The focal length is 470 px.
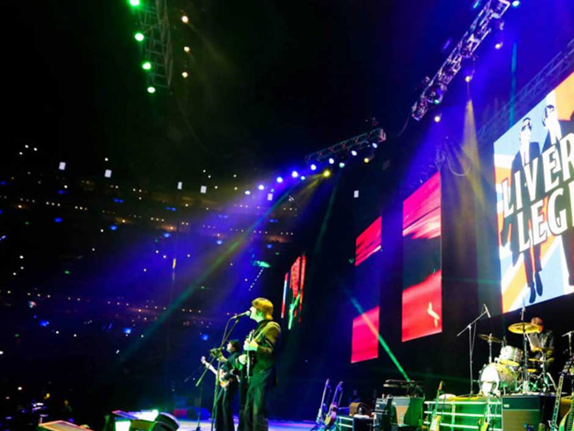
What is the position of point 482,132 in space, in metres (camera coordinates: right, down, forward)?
(3.86, -1.63, 9.18)

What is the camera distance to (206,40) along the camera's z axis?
38.1 feet

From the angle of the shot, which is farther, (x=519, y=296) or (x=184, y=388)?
(x=184, y=388)

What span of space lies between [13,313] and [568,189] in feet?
76.1

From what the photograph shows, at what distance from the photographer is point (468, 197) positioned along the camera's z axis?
31.1ft

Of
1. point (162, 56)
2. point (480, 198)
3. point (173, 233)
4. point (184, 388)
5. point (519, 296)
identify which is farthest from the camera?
point (173, 233)

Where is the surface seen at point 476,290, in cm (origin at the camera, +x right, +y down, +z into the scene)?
(367, 144, 895)

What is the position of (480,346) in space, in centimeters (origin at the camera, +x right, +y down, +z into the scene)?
(363, 245, 865)

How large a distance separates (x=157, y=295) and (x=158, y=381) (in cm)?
1015

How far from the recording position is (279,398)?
59.3 ft

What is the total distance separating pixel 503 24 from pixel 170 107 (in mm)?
9557

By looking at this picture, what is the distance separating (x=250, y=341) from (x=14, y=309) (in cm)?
2139

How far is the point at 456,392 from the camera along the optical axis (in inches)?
357

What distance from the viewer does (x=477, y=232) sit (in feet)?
29.4

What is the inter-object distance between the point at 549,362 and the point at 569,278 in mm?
1299

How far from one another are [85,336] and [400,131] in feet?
63.2

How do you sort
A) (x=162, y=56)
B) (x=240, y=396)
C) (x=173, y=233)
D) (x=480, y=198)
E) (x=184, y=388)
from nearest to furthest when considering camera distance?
(x=240, y=396), (x=480, y=198), (x=162, y=56), (x=184, y=388), (x=173, y=233)

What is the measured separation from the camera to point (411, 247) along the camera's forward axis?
1093cm

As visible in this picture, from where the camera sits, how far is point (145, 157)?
807 inches

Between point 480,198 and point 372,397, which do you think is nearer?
point 480,198

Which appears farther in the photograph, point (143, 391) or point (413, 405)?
point (143, 391)

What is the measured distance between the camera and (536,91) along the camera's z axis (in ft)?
24.0

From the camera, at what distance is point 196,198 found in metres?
24.4
